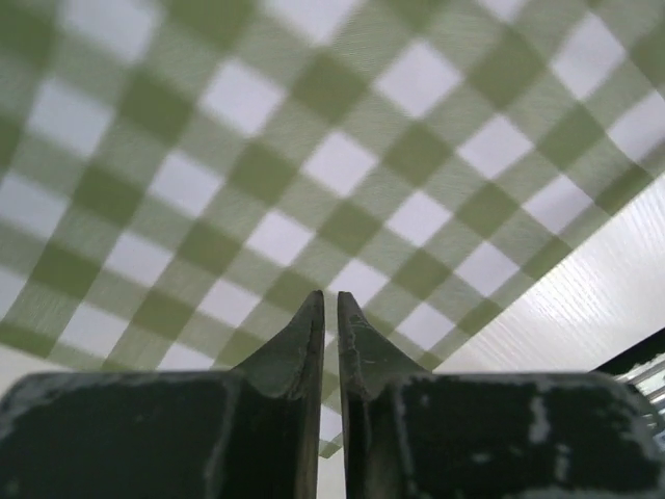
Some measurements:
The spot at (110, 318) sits 0.215 m from the camera.
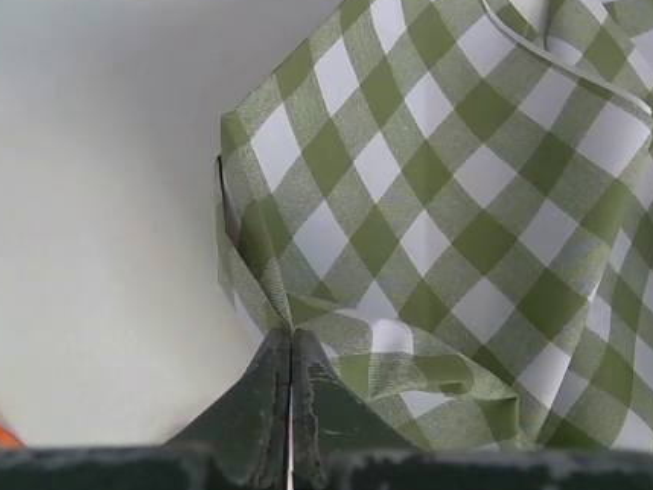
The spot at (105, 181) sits 0.259 m from the camera.
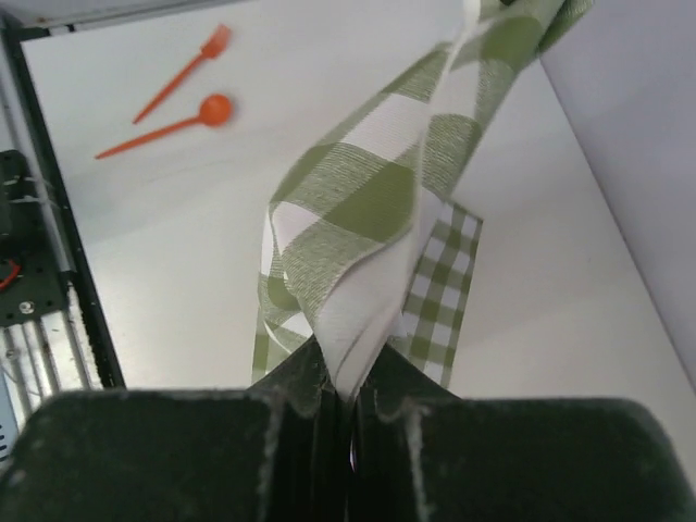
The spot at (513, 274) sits 0.591 m from the camera.
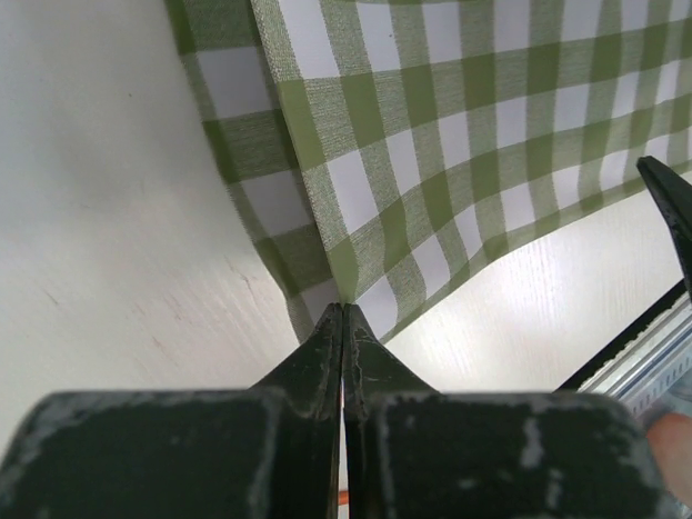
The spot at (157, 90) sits 0.162 m from the camera.
